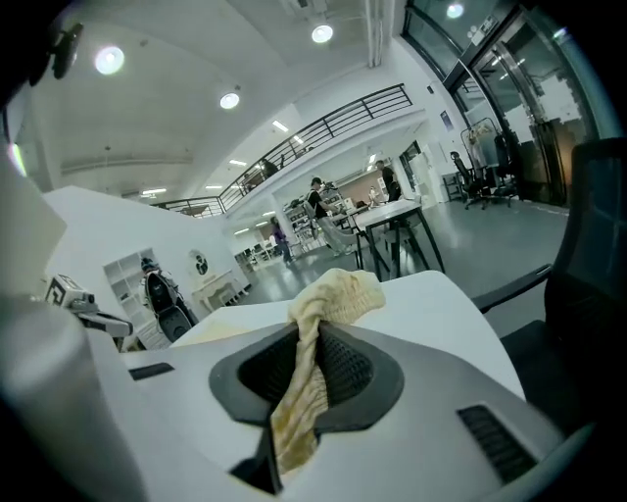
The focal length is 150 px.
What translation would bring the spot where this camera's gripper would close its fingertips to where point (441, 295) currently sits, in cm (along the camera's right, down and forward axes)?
(29.8, 5.2, 15.3)

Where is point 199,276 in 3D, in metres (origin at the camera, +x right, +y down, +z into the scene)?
(-2.532, 0.625, 2.871)

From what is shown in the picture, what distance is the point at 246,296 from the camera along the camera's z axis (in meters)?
3.40

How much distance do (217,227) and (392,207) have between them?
14.368 ft

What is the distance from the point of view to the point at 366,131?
337.3 cm

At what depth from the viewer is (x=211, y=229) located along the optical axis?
3.66 m

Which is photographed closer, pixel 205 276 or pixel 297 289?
pixel 297 289

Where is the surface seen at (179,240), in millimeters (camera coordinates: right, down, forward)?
(-2938, -174, 2678)

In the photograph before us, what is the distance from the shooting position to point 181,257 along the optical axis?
2607mm

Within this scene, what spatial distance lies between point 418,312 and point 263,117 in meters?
6.58

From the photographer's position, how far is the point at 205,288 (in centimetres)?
258.4

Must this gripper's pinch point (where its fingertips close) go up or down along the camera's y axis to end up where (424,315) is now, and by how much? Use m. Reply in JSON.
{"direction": "down", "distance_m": 0.083}

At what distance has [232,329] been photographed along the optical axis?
51.9cm

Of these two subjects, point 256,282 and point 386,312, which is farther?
point 256,282

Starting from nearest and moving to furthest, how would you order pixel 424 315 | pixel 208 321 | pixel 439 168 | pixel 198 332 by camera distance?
pixel 424 315
pixel 198 332
pixel 208 321
pixel 439 168

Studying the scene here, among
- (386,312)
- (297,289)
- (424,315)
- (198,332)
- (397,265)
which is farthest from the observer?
(297,289)

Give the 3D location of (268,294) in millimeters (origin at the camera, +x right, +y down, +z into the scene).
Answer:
(-877, 962, 2948)

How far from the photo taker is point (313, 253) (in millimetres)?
4743

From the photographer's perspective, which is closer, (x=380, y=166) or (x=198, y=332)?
(x=198, y=332)

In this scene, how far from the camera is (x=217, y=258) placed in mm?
3554

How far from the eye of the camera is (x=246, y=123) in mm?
4202

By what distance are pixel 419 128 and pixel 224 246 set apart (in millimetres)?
7002

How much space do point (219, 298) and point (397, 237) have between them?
3.54 meters

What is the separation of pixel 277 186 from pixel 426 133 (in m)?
5.07

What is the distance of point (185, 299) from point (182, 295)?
0.10 m

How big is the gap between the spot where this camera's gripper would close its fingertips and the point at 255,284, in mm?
4479

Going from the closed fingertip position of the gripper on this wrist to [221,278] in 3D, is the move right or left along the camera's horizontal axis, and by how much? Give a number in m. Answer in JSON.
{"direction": "left", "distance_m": 2.010}
